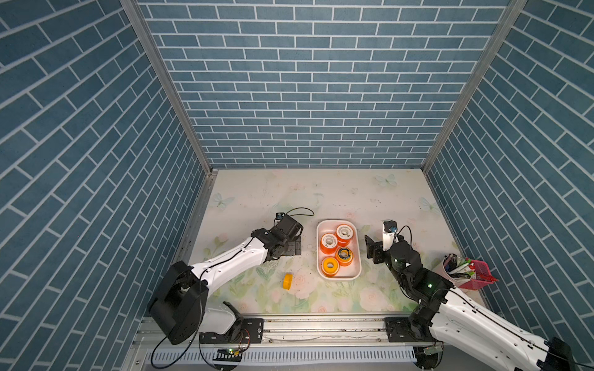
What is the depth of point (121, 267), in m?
0.68
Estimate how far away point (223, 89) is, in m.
0.93
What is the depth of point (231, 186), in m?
1.16
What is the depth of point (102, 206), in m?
0.62
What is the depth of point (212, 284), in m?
0.45
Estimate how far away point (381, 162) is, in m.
1.25
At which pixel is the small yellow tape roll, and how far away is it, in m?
(287, 282), 0.810 m
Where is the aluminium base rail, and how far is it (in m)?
(392, 328), 0.752 m
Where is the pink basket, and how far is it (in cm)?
(482, 275), 80.1 cm
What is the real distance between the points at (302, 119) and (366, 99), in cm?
29.3
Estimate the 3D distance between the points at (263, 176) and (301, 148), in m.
0.25
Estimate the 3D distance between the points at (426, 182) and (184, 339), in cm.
119.7
